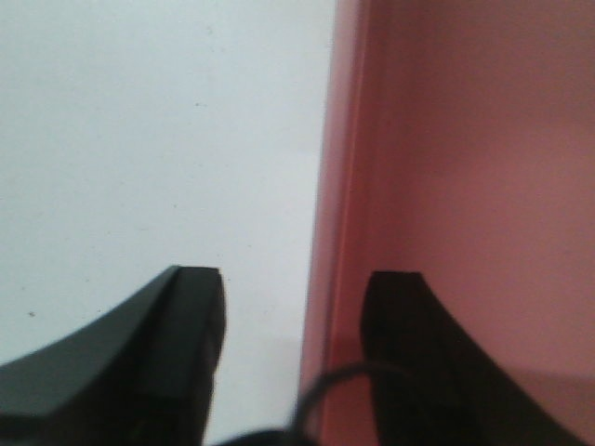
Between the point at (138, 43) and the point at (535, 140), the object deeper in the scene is the point at (138, 43).
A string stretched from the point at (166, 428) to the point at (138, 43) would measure nineteen centimetres.
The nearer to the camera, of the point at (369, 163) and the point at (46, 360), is the point at (46, 360).
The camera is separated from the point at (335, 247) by twenty-one centimetres.
